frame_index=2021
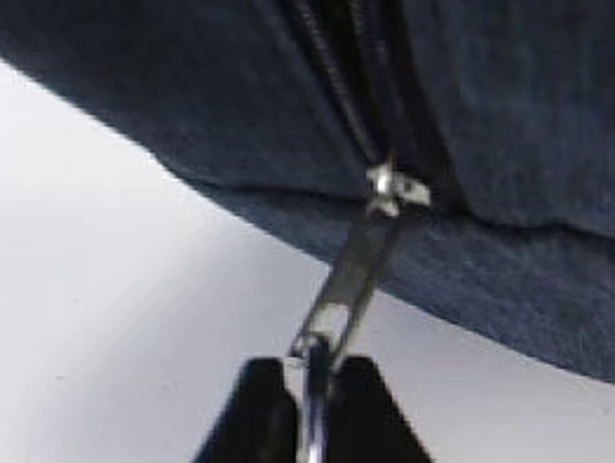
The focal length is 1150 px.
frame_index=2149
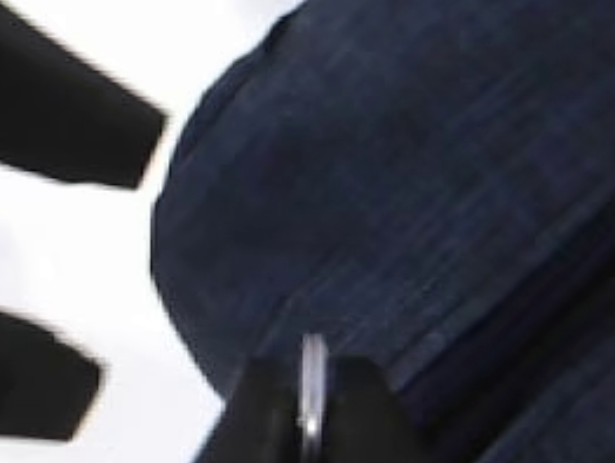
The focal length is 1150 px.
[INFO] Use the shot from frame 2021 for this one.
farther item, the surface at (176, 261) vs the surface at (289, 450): surface at (176, 261)
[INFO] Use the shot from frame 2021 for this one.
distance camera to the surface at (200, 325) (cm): 23.9
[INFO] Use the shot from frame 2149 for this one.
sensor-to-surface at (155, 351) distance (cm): 36.6
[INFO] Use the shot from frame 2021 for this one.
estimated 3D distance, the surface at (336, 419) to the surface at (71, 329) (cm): 16.1
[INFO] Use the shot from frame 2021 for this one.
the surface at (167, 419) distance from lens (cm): 23.6
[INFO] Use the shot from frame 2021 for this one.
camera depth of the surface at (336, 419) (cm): 10.2
